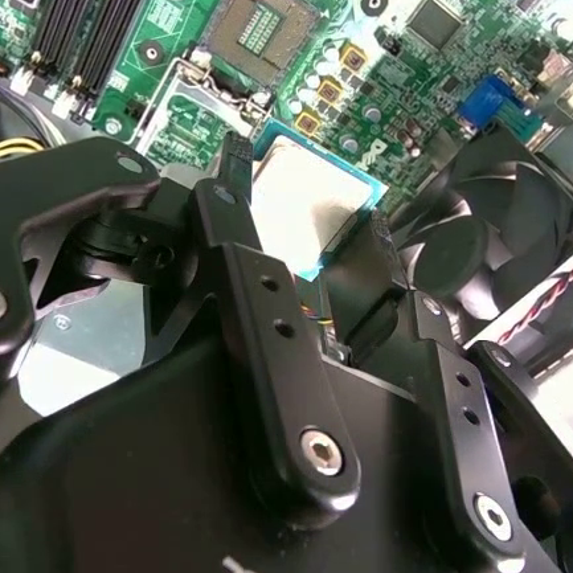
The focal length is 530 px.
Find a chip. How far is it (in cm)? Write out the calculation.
Pixel: (433, 23)
Edge pixels: (417, 9), (452, 37)
Apparent size = √((452 − 417)² + (37 − 9)²) = 45 px
Physical size ≈ 2.1 cm
Depth = focal length × physical size / apparent size = 530 × 2.1 / 45 = 24.7 cm
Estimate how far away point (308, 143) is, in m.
0.14
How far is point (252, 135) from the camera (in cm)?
26.9
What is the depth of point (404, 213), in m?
0.24
